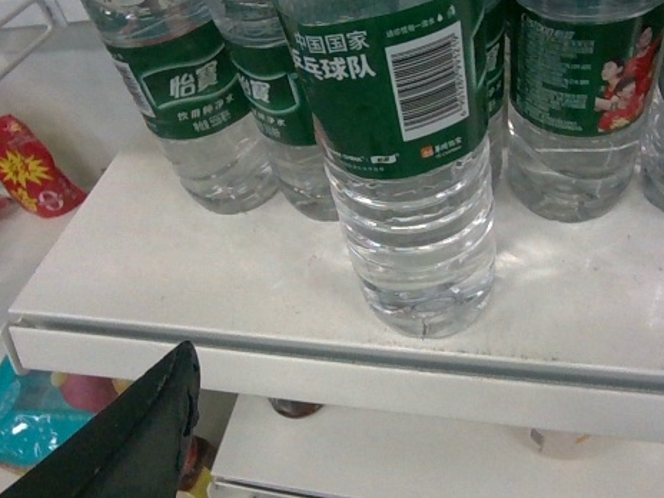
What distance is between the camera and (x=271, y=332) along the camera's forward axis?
0.288 metres

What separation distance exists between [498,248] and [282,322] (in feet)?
0.380

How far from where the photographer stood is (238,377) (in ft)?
0.981

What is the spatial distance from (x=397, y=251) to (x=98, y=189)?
10.11 inches

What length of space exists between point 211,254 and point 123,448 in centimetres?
25.9

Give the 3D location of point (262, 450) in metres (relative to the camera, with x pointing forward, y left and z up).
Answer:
(0.573, 0.067, -0.197)

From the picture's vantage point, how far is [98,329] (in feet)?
1.067

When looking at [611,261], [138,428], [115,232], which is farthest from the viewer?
[115,232]

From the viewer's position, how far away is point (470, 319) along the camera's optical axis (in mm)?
260

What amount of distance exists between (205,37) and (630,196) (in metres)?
0.229

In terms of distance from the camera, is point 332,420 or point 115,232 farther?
point 332,420

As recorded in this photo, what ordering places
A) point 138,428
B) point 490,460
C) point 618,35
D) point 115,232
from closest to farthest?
point 138,428 → point 618,35 → point 115,232 → point 490,460

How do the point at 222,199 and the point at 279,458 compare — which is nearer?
the point at 222,199

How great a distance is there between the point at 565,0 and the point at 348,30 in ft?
0.343

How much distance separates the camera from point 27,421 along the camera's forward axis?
542 mm

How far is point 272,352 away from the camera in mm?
287

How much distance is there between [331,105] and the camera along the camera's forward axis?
164 mm

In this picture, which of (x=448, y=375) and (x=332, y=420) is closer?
(x=448, y=375)

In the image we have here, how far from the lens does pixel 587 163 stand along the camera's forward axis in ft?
0.840

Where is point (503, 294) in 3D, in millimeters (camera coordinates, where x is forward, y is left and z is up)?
(271, -82, -22)

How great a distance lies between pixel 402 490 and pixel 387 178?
0.416 meters

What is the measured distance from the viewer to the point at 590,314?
0.832 ft

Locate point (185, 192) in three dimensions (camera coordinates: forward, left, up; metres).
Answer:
(0.375, 0.093, 0.036)
